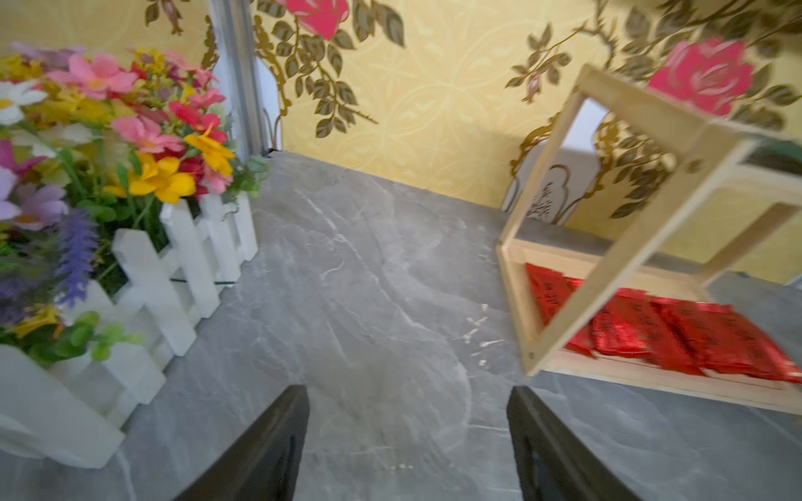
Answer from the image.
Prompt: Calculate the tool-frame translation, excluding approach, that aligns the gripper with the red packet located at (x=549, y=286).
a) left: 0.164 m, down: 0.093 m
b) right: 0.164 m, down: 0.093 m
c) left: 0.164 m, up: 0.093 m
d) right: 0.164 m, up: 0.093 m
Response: b) right: 0.164 m, down: 0.093 m

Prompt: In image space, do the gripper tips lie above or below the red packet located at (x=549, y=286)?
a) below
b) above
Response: a) below

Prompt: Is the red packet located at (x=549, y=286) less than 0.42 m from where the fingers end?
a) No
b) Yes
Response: b) Yes

